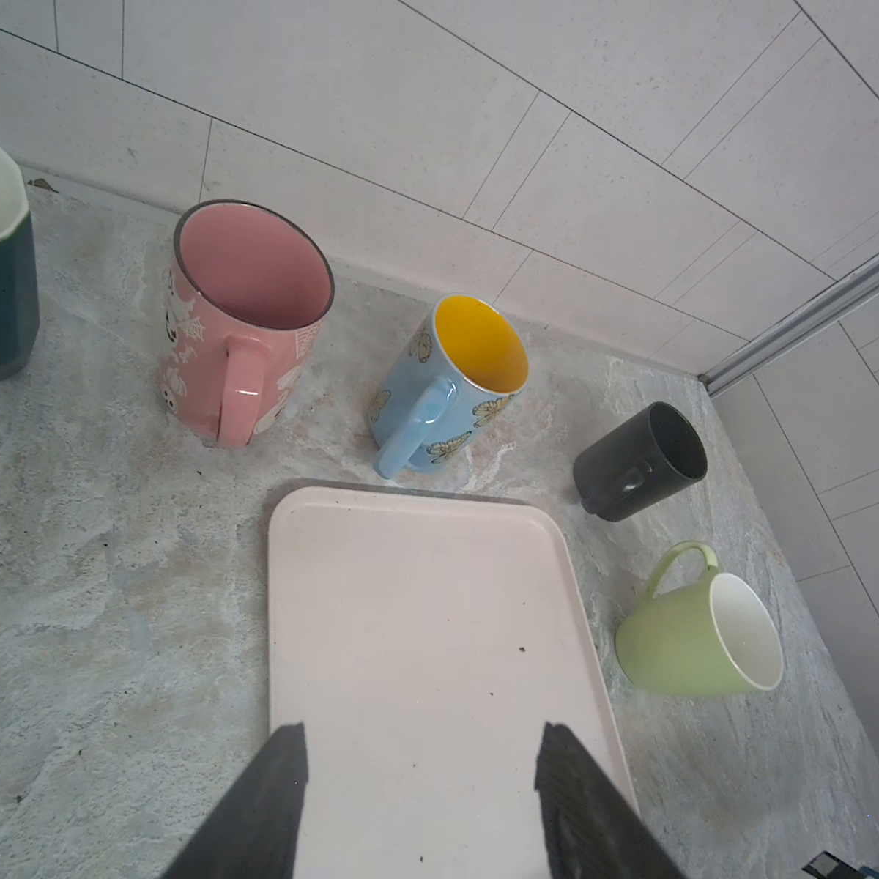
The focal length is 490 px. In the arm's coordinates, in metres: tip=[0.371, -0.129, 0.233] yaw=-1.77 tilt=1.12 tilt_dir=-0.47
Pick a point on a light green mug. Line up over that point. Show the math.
Light green mug: pixel (697, 639)
Going straight down, the gripper lands at: (211, 796)
Offset right in the picture ≈ 0.314 m
Offset up in the picture ≈ 0.091 m
Picture right, in the arm's axes = (cos(yaw), sin(yaw)) = (cos(-1.77), sin(-1.77)) = (-0.198, -0.980)
Picture up, in the arm's axes = (-sin(yaw), cos(yaw)) = (0.980, -0.198)
Move = offset right * picture right + offset up * picture up = 0.314 * (-0.198, -0.980) + 0.091 * (0.980, -0.198) = (0.027, -0.326) m
Target = tip + move = (0.371, -0.129) + (0.027, -0.326) = (0.398, -0.455) m
Distance to move = sqrt(0.027^2 + (-0.326)^2) = 0.327 m
Lined up before moving (within 0.02 m)? 0.327 >= 0.02, so no
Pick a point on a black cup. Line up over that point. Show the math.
Black cup: pixel (644, 462)
Going straight down, the gripper lands at: (211, 796)
Offset right in the picture ≈ 0.313 m
Offset up in the picture ≈ 0.240 m
Picture right, in the arm's axes = (cos(yaw), sin(yaw)) = (cos(-1.77), sin(-1.77)) = (-0.198, -0.980)
Picture up, in the arm's axes = (-sin(yaw), cos(yaw)) = (0.980, -0.198)
Move = offset right * picture right + offset up * picture up = 0.313 * (-0.198, -0.980) + 0.240 * (0.980, -0.198) = (0.173, -0.354) m
Target = tip + move = (0.371, -0.129) + (0.173, -0.354) = (0.544, -0.483) m
Distance to move = sqrt(0.173^2 + (-0.354)^2) = 0.394 m
Lined up before moving (within 0.02 m)? 0.394 >= 0.02, so no
